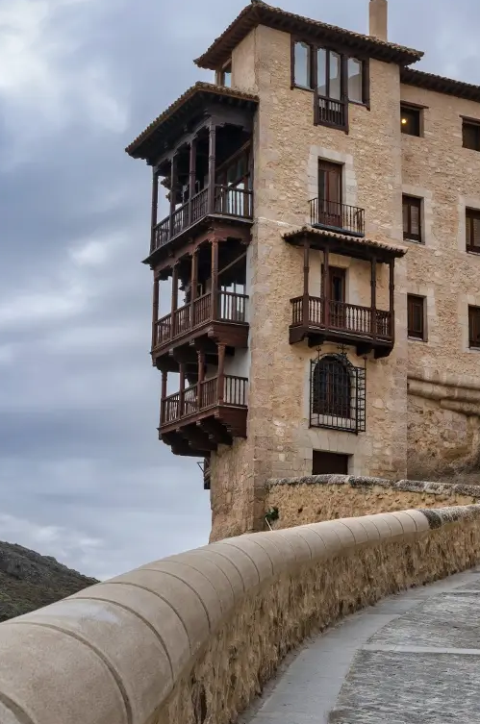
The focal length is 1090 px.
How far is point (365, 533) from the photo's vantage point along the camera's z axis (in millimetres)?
10324

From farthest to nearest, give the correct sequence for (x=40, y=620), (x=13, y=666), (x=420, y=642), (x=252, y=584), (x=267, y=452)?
(x=267, y=452), (x=420, y=642), (x=252, y=584), (x=40, y=620), (x=13, y=666)

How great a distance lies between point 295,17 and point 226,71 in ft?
12.3

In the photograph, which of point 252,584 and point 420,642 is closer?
point 252,584

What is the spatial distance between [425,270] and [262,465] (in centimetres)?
891

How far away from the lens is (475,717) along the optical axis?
223 inches

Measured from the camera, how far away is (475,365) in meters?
33.4

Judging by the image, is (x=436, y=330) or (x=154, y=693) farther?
(x=436, y=330)

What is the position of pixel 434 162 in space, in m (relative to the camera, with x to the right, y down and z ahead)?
(6.18, -6.33, 34.41)

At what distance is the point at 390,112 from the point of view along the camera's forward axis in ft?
107

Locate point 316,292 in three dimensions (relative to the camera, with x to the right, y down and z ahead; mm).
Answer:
(2140, -1926, 30197)

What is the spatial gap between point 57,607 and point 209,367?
2869 cm

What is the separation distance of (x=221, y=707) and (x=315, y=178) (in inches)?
1051

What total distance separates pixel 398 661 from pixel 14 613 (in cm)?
923

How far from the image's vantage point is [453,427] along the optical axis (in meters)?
33.0

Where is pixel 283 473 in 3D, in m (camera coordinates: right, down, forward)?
(1.15, 2.95, 28.83)

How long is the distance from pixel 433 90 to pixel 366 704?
1230 inches

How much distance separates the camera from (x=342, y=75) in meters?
31.8

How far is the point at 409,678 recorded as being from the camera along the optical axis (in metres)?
6.66

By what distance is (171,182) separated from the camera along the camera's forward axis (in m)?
32.3

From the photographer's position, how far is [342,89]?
31838 millimetres

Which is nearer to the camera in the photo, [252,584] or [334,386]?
[252,584]

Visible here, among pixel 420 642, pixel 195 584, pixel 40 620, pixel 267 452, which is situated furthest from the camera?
pixel 267 452
